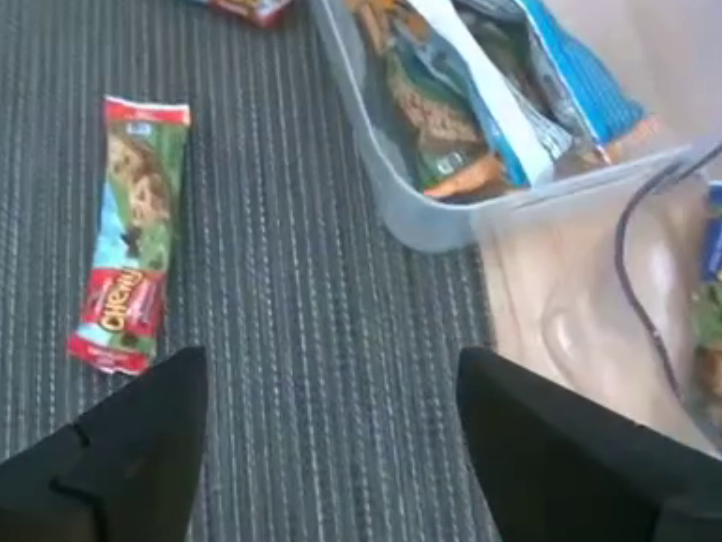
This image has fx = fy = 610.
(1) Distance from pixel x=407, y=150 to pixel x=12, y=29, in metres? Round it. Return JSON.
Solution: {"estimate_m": 0.24}
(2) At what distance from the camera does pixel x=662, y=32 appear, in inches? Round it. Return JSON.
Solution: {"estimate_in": 13}
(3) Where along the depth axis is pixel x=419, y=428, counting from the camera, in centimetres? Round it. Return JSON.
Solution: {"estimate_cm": 28}
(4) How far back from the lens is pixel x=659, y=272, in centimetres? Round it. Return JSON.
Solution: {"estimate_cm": 30}
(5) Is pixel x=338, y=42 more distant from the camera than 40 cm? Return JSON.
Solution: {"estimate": false}
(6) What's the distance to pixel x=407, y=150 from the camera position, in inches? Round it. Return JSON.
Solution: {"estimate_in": 12}
